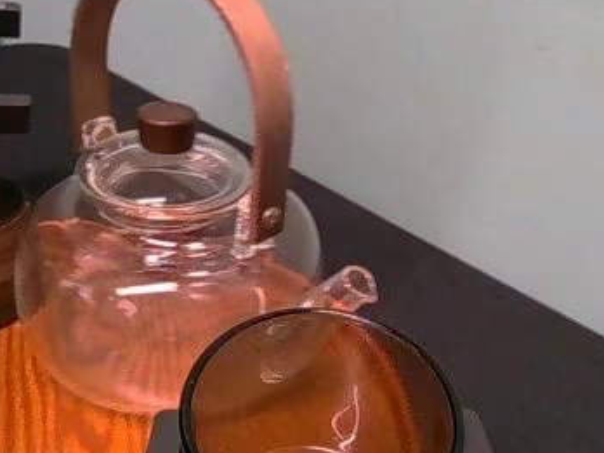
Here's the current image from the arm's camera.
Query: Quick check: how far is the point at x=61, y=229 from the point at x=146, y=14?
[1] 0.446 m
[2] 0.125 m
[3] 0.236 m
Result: [1] 0.446 m
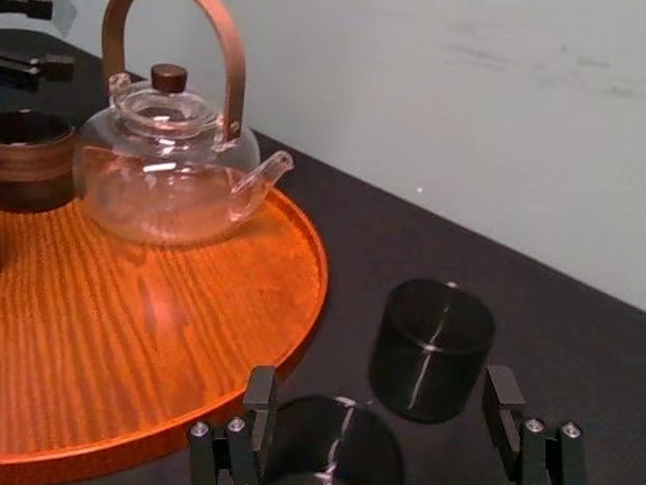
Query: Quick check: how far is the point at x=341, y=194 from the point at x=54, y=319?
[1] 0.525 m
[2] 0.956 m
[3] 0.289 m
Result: [3] 0.289 m
